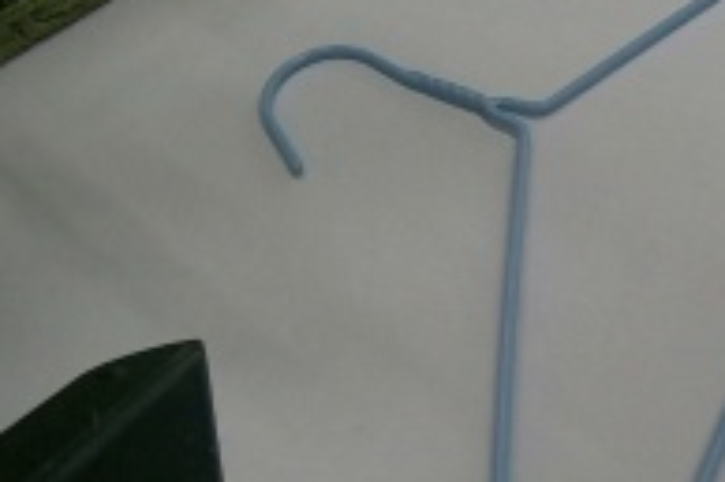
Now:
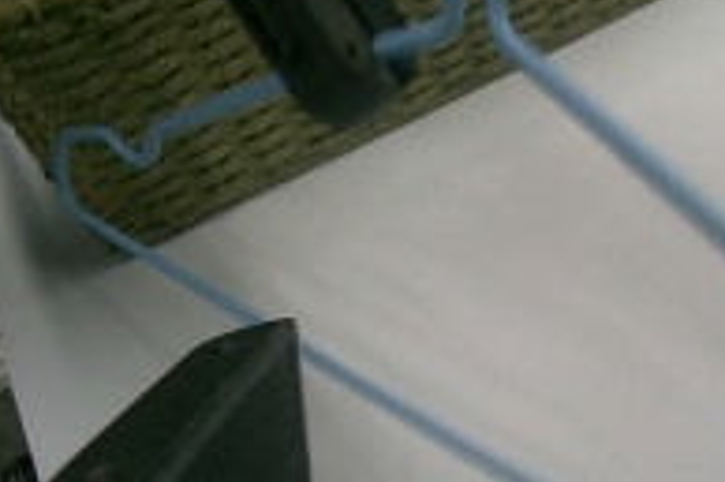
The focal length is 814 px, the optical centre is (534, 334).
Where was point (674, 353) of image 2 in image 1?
[424, 286]
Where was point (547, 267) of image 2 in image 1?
[262, 194]
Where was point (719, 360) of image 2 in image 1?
[478, 289]
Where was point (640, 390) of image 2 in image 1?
[384, 340]
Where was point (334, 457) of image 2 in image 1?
out of view
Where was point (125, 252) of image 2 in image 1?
out of view
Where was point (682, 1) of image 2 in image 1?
out of view
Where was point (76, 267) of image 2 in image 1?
out of view
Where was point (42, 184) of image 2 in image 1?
out of view
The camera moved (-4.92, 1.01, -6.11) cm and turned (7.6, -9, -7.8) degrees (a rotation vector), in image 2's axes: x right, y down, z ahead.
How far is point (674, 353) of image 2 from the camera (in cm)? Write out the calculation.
Same point in image 1: (424, 286)
Lens distortion: small
Corrected for the turn = (424, 286) rotated by (-7.6, 9, 7.8) degrees = (552, 388)
Shift in x = 552 - 674 = -122 px
Pixels from centre = 552 - 534 = 18 px
Depth = (focal length × move right - pixels from centre × move ahead) / shift = (814 × (-4.92) - 18 × (-6.11)) / (-122) = (-4004.88 - (-109.98)) / (-122) = -3894.9 / (-122) = 31.9 cm
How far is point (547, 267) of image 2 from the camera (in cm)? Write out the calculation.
Same point in image 1: (262, 194)
Lens distortion: small
Corrected for the turn = (262, 194) rotated by (-7.6, 9, 7.8) degrees = (414, 281)
Shift in x = 414 - 547 = -133 px
Pixels from centre = 414 - 534 = -120 px
Depth = (focal length × move right - pixels from centre × move ahead) / shift = (814 × (-4.92) - (-120) × (-6.11)) / (-133) = (-4004.88 - 733.2) / (-133) = -4738.08 / (-133) = 35.6 cm
